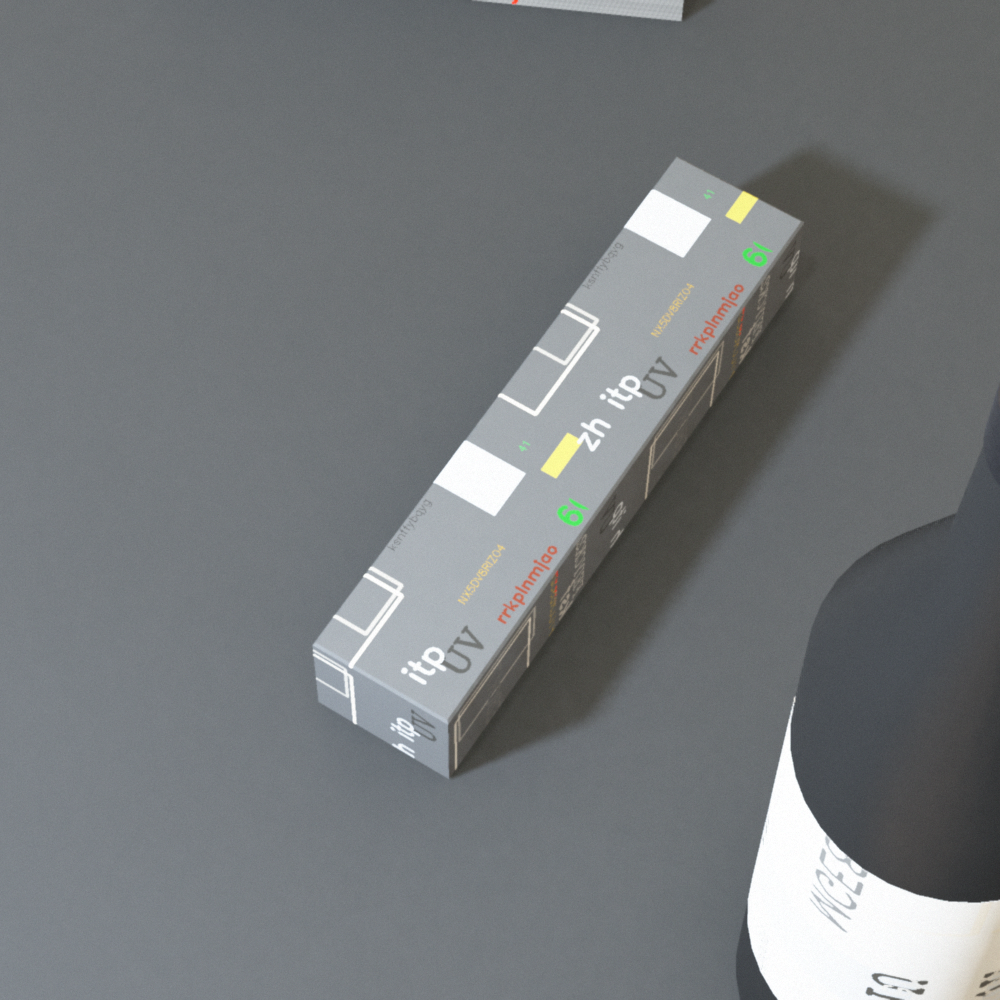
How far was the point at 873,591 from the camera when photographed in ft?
1.978

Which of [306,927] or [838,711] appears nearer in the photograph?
[838,711]

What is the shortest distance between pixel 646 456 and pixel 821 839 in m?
0.204

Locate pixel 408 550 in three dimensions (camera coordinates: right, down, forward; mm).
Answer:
(-25, 14, 802)

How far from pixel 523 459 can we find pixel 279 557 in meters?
0.081

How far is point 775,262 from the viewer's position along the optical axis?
851 millimetres

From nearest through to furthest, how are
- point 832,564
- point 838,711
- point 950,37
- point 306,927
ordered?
point 838,711 → point 306,927 → point 832,564 → point 950,37

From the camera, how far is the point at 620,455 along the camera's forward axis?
81.8cm

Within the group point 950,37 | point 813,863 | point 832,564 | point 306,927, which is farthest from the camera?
point 950,37

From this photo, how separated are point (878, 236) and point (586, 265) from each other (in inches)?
3.63

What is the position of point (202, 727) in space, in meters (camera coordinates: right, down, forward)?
(-0.084, 0.065, 0.817)

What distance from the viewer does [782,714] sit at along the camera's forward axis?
821 mm

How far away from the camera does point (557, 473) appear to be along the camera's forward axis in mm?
815

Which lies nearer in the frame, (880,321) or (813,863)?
(813,863)

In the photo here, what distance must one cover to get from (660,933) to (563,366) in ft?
0.542

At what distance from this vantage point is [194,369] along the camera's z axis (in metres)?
0.875

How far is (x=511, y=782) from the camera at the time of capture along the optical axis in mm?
810

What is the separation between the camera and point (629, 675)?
0.827 metres

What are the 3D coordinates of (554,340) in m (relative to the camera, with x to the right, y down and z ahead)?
(0.016, -0.046, 0.836)

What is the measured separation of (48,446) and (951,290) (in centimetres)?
28.1

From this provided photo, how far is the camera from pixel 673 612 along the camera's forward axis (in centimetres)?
83.7

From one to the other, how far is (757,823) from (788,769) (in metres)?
0.152
